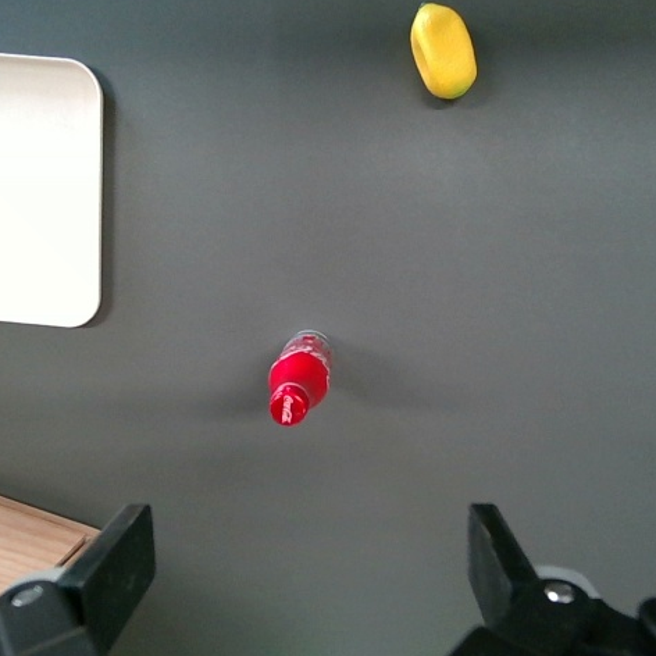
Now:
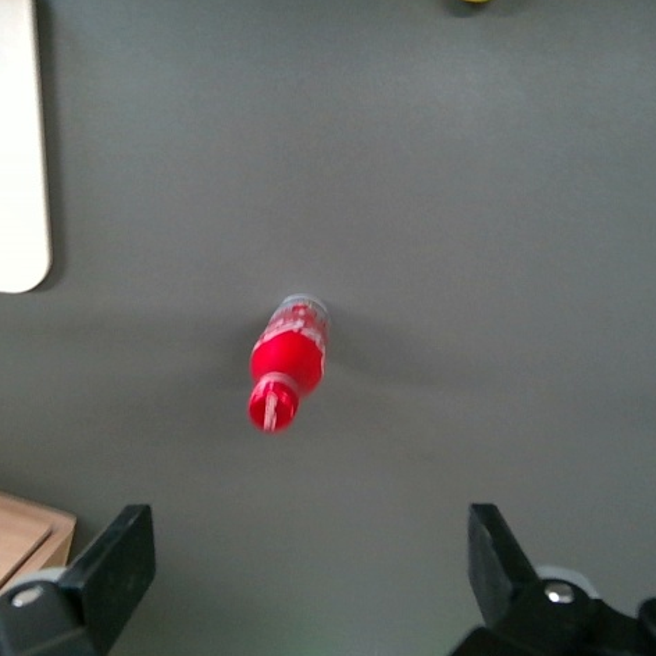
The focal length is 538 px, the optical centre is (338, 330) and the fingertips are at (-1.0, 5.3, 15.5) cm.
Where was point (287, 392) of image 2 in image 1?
[300, 397]
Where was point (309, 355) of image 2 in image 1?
[317, 371]
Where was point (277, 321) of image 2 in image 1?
[290, 347]
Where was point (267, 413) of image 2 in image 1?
[284, 410]
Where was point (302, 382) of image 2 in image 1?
[311, 393]
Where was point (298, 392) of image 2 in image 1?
[308, 399]
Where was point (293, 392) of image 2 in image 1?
[305, 397]
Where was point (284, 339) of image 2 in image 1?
[297, 358]
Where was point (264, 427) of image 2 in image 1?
[282, 421]
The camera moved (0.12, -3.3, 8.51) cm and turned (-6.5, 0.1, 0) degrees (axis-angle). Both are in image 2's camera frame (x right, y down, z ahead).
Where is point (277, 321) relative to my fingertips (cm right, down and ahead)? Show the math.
Same point in image 1: (290, 347)
Lens distortion: small
Without the rotation = (290, 347) rotated by (6.5, -0.1, 0) degrees = (289, 286)
Shift in y = 286 - 321 = -35 px
Pixels from centre = 286 - 330 = -44 px
Depth = (focal length * move down - pixels from centre * move ahead) / shift = (538 * (-3.3) - (-44) * 8.51) / (-35) = (-1775.4 - (-374.44)) / (-35) = -1400.96 / (-35) = 40.0 cm
Right of the camera = (x - centre x) * depth / focal length = (277 - 338) * 40.0 / 538 = -4.5 cm
Down from the camera = (y - centre y) * depth / focal length = (321 - 330) * 40.0 / 538 = -0.7 cm
Offset = (right, down, depth) - fingertips = (-4.5, -0.7, 40.0) - (-1.0, 5.3, 15.5) = (-3.5, -6.0, 24.5) cm
Between the fingers? no
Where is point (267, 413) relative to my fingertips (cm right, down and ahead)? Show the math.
Same point in image 1: (284, 410)
Lens distortion: small
Without the rotation = (284, 410) rotated by (6.5, -0.1, 0) degrees = (284, 348)
Shift in y = 348 - 413 = -65 px
Pixels from centre = 348 - 330 = 18 px
Depth = (focal length * move down - pixels from centre * move ahead) / shift = (538 * (-3.3) - 18 * 8.51) / (-65) = (-1775.4 - 153.18) / (-65) = -1928.58 / (-65) = 29.7 cm
Right of the camera = (x - centre x) * depth / focal length = (267 - 338) * 29.7 / 538 = -3.9 cm
Down from the camera = (y - centre y) * depth / focal length = (413 - 330) * 29.7 / 538 = 4.6 cm
Offset = (right, down, depth) - fingertips = (-3.9, 4.6, 29.7) - (-1.0, 5.3, 15.5) = (-2.9, -0.7, 14.2) cm
Between the fingers? no
